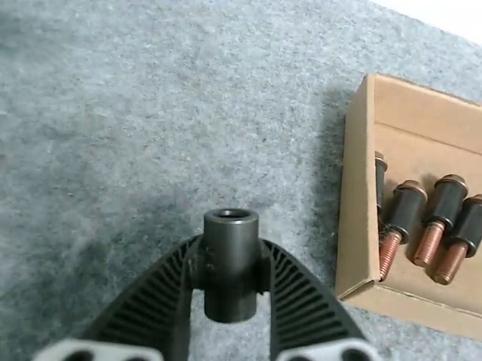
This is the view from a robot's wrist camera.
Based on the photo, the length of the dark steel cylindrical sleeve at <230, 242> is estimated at 3.8 cm.
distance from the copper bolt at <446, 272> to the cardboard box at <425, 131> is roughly 11.6 cm
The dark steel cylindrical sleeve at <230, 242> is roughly 1.6 cm across.
